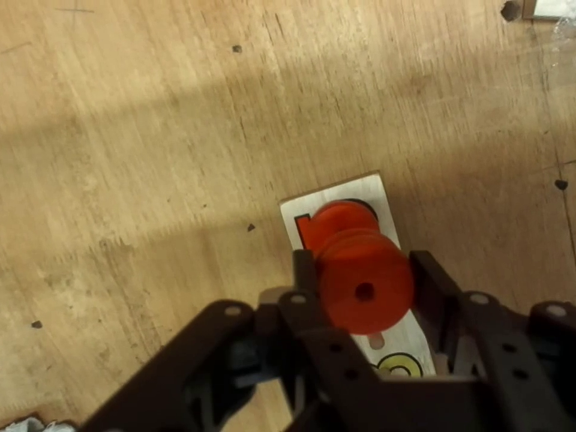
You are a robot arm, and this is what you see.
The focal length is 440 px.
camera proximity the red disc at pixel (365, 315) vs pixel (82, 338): The red disc at pixel (365, 315)
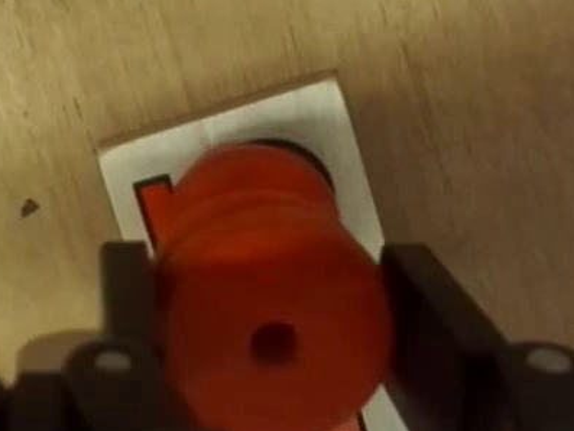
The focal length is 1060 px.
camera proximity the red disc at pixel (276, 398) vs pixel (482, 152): The red disc at pixel (276, 398)
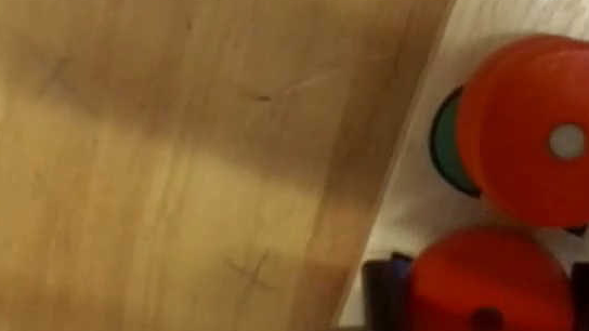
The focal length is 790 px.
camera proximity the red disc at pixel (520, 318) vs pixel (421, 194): The red disc at pixel (520, 318)
